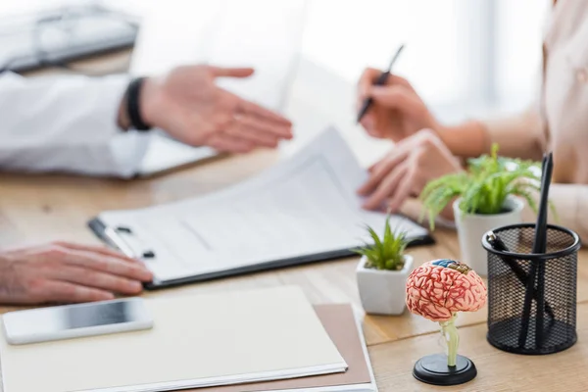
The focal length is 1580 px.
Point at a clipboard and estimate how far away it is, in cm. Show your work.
Location: (123, 247)
Endpoints: (91, 229), (432, 244)
Apparent span = sqrt((432 - 91)**2 + (244 - 229)**2) = 341 px
Actual span ~ 35.5 cm
Depth = focal length * actual span / apparent span = 1580 * 35.5 / 341 = 164.5 cm
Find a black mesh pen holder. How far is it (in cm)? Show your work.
Location: (532, 290)
Endpoints: (531, 354), (533, 224)
Apparent span = sqrt((533 - 531)**2 + (354 - 224)**2) = 130 px
Actual span ~ 10.9 cm
Depth = focal length * actual span / apparent span = 1580 * 10.9 / 130 = 132.5 cm
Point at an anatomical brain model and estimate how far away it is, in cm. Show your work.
Location: (445, 296)
Endpoints: (436, 260), (455, 365)
Apparent span = sqrt((455 - 436)**2 + (365 - 260)**2) = 107 px
Actual span ~ 8.5 cm
Depth = focal length * actual span / apparent span = 1580 * 8.5 / 107 = 125.5 cm
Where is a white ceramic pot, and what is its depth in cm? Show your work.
Location: (479, 228)
Endpoints: (460, 261), (514, 197)
Apparent span = sqrt((514 - 460)**2 + (261 - 197)**2) = 84 px
Actual span ~ 7.9 cm
Depth = focal length * actual span / apparent span = 1580 * 7.9 / 84 = 148.6 cm
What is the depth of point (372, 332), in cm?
140.3
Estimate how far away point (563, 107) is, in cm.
168.1
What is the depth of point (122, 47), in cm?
230.4
